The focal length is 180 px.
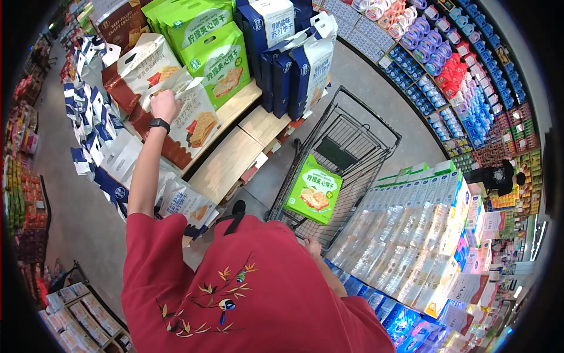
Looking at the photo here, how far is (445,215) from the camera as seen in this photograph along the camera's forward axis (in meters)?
0.642

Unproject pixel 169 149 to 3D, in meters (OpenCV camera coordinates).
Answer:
(-0.421, -0.094, 0.593)

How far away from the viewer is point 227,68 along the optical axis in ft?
2.194

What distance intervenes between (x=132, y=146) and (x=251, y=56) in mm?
614

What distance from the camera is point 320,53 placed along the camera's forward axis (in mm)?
685

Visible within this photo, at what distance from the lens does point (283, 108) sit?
914 millimetres

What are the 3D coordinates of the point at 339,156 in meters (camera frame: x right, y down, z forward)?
(0.393, -0.123, 1.159)

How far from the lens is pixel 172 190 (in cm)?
57.9

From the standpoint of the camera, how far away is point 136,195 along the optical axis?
0.973 ft

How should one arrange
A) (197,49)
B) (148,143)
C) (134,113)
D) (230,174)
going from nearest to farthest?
(148,143) → (134,113) → (197,49) → (230,174)

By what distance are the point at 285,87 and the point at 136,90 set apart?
645mm

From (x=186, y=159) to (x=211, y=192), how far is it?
22.5 centimetres

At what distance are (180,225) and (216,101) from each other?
0.639 metres

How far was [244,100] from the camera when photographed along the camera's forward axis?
0.847m

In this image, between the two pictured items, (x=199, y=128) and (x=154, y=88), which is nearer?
(x=154, y=88)

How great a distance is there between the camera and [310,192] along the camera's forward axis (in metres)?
1.054

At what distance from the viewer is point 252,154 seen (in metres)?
0.941

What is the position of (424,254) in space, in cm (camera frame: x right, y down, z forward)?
(68.7, 37.8, 59.8)

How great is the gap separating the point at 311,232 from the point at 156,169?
104.9 cm

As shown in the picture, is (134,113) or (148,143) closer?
(148,143)

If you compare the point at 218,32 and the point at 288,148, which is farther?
the point at 288,148

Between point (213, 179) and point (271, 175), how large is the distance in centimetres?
89.4

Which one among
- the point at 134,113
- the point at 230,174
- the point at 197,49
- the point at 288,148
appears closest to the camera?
the point at 134,113
